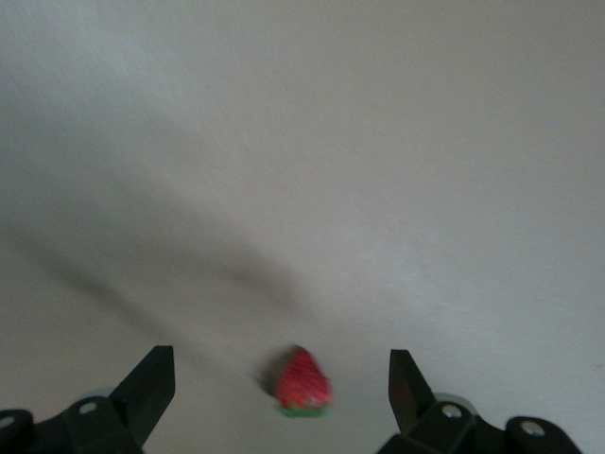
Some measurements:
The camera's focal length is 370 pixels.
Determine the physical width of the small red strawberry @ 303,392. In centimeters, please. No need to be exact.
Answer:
3 cm.
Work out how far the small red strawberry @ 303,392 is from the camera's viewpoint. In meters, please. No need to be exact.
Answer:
0.20 m.
